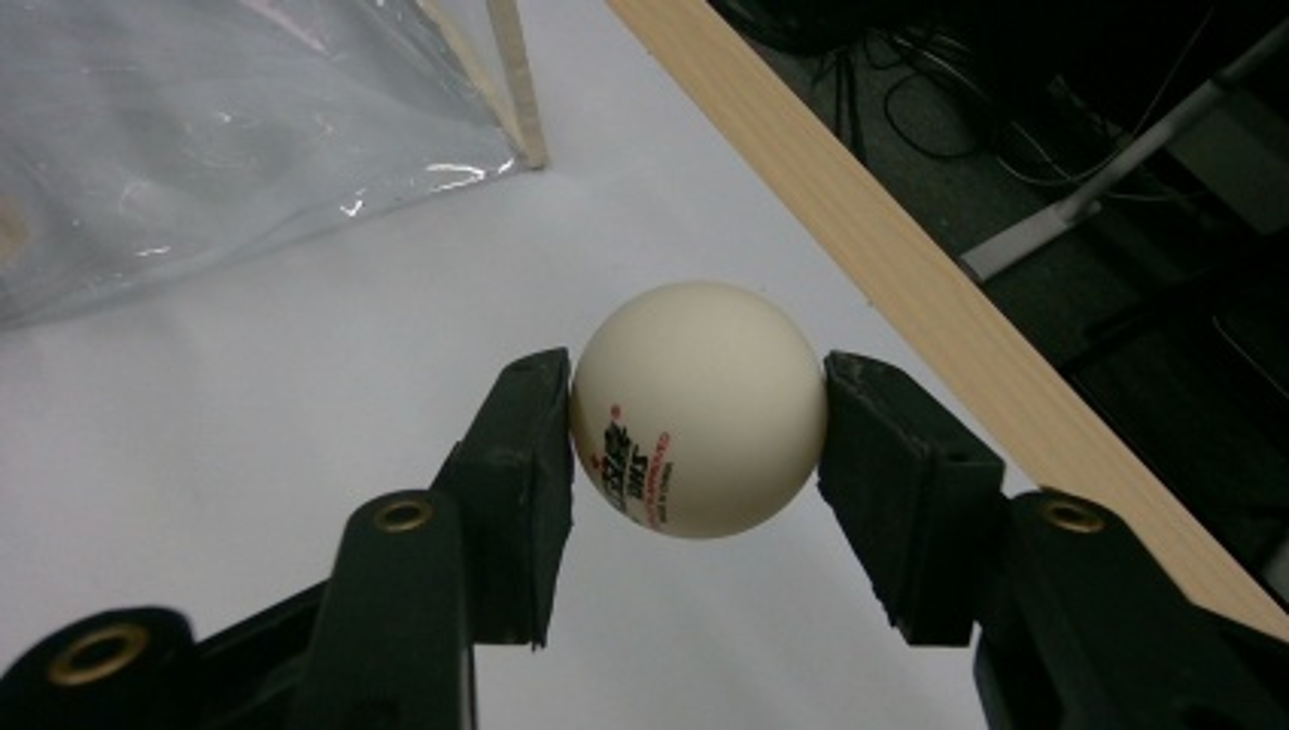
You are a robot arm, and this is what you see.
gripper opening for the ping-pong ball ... 1.4in.
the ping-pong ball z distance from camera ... 3.3in.
